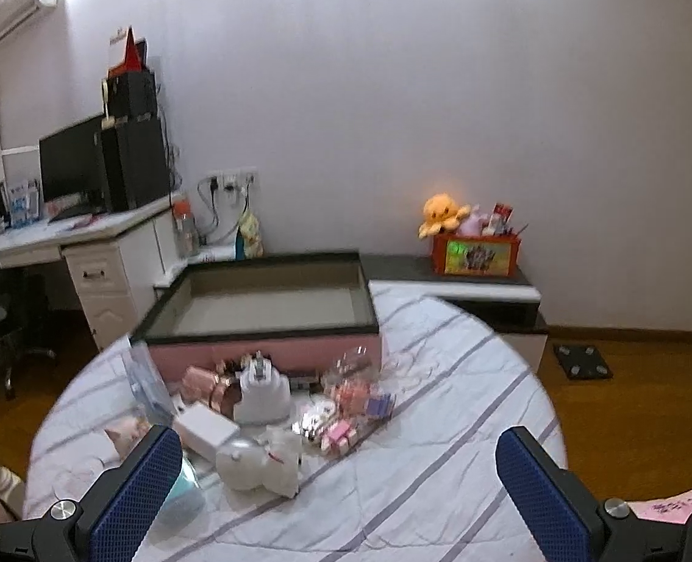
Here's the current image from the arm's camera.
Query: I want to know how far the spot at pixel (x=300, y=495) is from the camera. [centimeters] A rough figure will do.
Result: approx. 25 cm
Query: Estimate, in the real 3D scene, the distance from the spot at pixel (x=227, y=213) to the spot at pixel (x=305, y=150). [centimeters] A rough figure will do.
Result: approx. 45 cm
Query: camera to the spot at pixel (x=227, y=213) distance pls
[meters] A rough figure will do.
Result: approx. 1.62 m
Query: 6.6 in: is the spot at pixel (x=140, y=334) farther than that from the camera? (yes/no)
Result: yes
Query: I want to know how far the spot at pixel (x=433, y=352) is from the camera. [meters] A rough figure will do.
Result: approx. 0.43 m
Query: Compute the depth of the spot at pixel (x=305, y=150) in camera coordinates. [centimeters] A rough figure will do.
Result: approx. 150 cm
